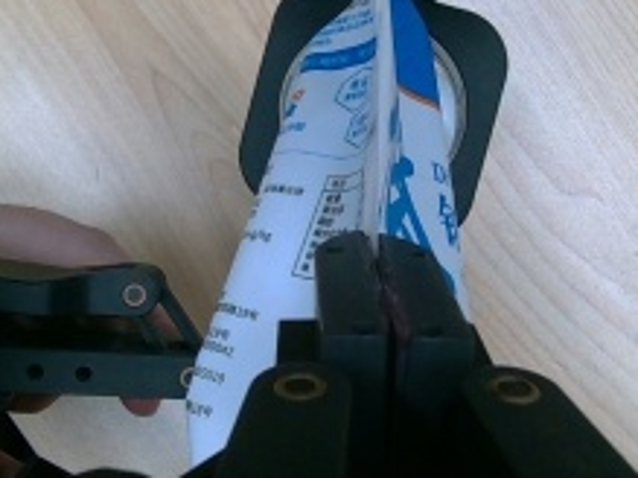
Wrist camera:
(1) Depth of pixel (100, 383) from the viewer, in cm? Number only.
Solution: 13.9
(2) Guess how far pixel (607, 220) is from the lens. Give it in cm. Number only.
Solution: 27.6
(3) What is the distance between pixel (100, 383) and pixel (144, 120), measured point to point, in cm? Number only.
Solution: 16.4
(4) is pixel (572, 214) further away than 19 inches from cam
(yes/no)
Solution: no
